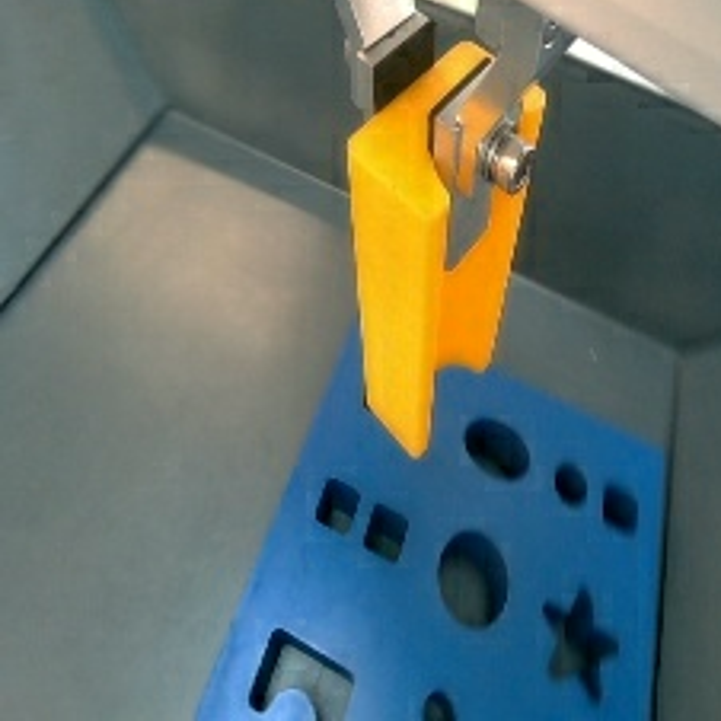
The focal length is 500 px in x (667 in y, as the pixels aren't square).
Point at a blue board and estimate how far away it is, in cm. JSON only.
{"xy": [512, 569], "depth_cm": 30.0}
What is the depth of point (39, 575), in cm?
32.5
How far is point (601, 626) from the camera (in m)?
0.290
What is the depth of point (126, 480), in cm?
35.6
